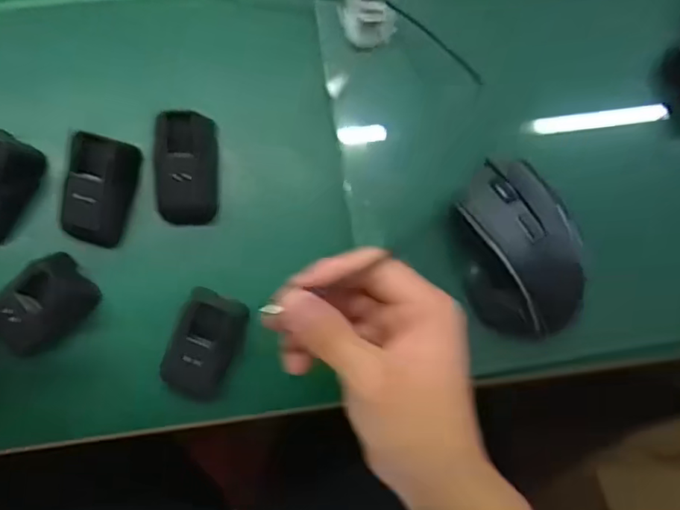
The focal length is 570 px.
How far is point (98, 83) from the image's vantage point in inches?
17.66

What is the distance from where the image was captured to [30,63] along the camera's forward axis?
440 mm

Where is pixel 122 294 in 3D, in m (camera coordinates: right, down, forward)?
(-0.153, 0.028, 0.387)

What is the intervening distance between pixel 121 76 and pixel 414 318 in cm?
31.2

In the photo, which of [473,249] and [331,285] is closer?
[331,285]

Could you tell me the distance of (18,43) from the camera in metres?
0.43

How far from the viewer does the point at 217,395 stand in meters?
0.37

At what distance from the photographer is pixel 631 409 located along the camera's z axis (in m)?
0.60

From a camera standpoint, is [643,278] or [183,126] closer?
[183,126]

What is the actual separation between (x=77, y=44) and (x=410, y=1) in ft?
0.84

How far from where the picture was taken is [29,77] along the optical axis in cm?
44.2

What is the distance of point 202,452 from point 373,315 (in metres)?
0.30

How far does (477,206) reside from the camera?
39.4cm

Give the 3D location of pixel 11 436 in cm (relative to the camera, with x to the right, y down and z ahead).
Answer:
(-23.0, 12.6, 36.4)

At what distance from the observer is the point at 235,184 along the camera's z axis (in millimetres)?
405

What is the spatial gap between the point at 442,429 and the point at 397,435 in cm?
2.2

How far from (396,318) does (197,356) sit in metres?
0.14

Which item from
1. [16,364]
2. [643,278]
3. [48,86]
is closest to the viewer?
[16,364]

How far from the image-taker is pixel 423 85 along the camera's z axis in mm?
420

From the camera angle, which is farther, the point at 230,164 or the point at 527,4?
the point at 527,4

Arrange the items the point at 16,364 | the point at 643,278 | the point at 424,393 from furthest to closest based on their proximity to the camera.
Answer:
the point at 643,278
the point at 16,364
the point at 424,393

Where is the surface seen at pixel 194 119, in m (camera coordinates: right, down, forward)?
(-0.092, -0.082, 0.368)

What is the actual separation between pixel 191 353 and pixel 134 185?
4.76 inches
